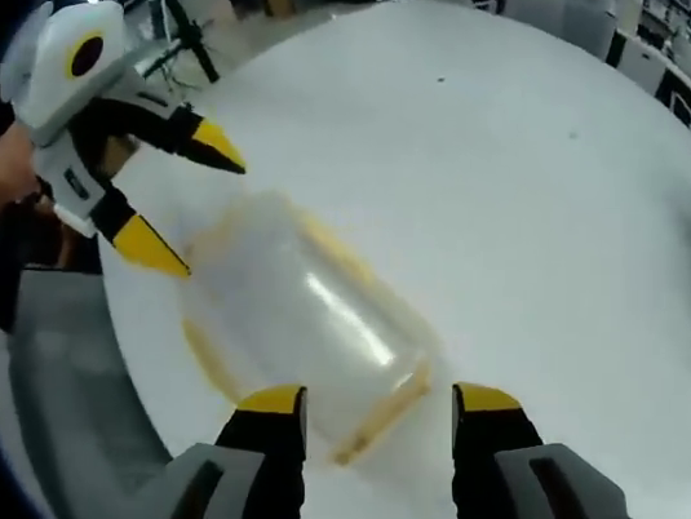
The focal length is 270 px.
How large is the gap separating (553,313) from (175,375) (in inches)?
14.34

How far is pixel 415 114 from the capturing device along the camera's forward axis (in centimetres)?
30.8

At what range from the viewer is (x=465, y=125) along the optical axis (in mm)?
285

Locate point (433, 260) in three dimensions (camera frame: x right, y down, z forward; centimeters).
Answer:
(7.4, 0.1, 22.3)

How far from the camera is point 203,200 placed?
316mm

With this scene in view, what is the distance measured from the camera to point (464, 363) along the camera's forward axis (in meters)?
0.184

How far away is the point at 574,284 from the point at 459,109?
261 mm

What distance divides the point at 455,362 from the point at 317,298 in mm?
124

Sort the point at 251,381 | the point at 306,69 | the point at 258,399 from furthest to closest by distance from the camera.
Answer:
the point at 306,69, the point at 251,381, the point at 258,399

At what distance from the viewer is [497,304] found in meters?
0.196

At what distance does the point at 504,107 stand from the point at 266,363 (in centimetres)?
42.2

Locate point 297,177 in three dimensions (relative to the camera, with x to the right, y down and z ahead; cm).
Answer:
(-5.5, -9.1, 29.5)

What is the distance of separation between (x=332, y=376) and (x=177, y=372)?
16.8 centimetres

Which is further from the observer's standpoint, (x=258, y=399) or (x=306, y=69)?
(x=306, y=69)

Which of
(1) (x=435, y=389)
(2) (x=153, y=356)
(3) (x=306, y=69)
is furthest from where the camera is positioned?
(3) (x=306, y=69)

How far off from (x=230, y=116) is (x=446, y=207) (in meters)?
0.392

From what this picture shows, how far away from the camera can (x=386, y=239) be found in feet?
0.788

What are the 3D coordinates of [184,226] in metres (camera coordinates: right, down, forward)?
(-0.208, -0.041, 0.305)

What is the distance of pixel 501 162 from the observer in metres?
0.252

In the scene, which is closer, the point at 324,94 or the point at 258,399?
the point at 258,399

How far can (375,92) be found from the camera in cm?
34.5

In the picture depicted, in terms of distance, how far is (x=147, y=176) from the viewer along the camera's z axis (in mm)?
394

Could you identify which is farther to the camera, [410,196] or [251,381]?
[410,196]
